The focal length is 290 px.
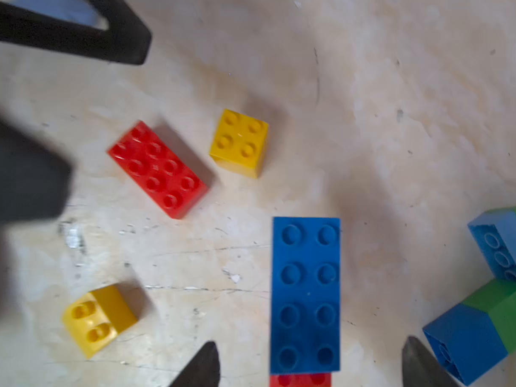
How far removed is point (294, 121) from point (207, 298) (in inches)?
5.75

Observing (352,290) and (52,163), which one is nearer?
(52,163)

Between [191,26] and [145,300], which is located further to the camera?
[191,26]

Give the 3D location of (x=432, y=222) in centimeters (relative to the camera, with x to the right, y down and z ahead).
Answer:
(14.7, 2.3, 22.0)

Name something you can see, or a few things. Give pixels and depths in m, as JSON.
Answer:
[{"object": "square yellow brick", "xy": [240, 141], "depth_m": 0.197}, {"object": "long blue lego brick", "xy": [305, 292], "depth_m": 0.123}, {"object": "oblong red brick", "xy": [157, 168], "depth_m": 0.216}]

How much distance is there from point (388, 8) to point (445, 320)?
0.839 feet

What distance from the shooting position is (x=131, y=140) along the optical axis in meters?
0.219

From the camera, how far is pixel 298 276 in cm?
12.3

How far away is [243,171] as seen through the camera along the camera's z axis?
0.212 meters

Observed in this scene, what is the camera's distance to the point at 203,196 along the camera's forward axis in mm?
231

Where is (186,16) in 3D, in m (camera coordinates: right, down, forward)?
(-0.057, -0.137, 0.252)

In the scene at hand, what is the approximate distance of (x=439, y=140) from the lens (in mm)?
229

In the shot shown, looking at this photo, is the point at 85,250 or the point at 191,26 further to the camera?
the point at 191,26

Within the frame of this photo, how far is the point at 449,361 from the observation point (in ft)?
0.621

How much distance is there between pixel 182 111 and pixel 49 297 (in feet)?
0.511

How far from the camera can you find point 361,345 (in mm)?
210

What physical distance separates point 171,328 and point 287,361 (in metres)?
0.125

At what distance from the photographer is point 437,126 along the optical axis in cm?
23.1
